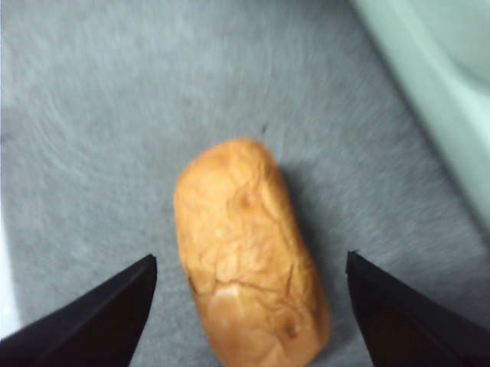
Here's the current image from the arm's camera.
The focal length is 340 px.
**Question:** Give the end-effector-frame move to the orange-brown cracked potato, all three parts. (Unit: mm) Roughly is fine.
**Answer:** 0 mm to the left, then 0 mm down, then 5 mm back

